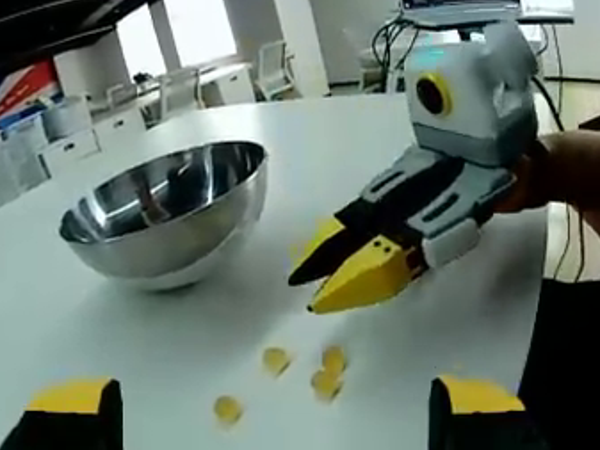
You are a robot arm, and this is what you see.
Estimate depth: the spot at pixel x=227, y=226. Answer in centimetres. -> 26.9 centimetres
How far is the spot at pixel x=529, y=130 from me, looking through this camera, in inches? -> 7.7 inches
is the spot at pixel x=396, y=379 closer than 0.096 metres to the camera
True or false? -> False
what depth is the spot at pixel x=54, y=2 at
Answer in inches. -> 143.5 inches
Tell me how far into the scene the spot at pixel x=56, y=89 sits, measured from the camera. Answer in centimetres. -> 550.9 centimetres
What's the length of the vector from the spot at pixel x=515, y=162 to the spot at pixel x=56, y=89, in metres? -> 7.415 metres
